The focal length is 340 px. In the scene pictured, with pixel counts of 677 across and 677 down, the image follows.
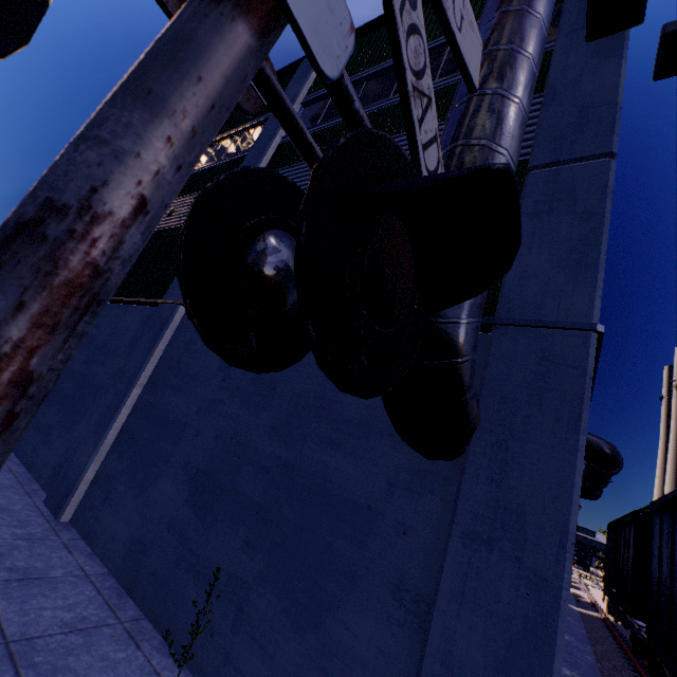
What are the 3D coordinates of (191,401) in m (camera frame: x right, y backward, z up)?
(-2.82, -6.52, -1.21)

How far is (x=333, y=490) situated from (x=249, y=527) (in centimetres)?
139

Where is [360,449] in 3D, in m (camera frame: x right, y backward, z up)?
(0.28, -4.34, -1.42)

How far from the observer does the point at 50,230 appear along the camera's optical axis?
522 millimetres

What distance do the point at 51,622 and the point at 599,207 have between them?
323 inches

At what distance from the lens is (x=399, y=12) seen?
3.81 ft

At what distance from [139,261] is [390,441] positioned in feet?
36.1

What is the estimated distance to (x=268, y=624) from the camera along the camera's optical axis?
154 inches

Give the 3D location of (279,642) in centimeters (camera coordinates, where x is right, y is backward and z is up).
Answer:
(-65, -377, -338)

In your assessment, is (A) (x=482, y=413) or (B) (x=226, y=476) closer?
(A) (x=482, y=413)

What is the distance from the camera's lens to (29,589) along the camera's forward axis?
176 inches

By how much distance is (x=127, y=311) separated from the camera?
32.8 ft

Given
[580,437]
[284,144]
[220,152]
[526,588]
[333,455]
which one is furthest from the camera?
[220,152]

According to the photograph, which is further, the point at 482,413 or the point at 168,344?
the point at 168,344

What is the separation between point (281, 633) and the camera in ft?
12.5

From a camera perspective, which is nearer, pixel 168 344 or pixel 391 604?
pixel 391 604

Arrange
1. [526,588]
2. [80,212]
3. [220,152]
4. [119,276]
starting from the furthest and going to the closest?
[220,152]
[526,588]
[119,276]
[80,212]

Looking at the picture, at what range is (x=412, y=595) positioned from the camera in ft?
11.0

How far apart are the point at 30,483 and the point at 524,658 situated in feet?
33.0

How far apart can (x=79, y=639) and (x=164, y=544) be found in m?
1.35

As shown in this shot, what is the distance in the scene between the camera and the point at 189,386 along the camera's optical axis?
22.2ft

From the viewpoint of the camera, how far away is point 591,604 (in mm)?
22266

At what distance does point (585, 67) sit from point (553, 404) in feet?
17.5
